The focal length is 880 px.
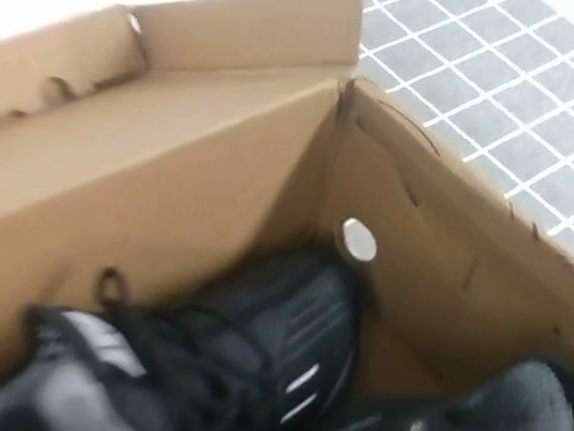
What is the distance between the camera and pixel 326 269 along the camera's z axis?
0.406 m

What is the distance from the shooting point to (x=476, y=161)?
590mm

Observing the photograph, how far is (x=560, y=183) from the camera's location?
1.928 ft

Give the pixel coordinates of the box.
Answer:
[174, 154]

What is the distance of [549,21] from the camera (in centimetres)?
72.7

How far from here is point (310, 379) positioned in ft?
1.228

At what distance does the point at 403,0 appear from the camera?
717mm

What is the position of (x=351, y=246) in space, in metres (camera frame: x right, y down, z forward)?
(0.032, 0.015, 0.432)

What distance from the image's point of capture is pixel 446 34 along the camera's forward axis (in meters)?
0.693

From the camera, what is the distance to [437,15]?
0.709 metres

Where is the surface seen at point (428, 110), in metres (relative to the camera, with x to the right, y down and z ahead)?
(0.100, -0.074, 0.623)
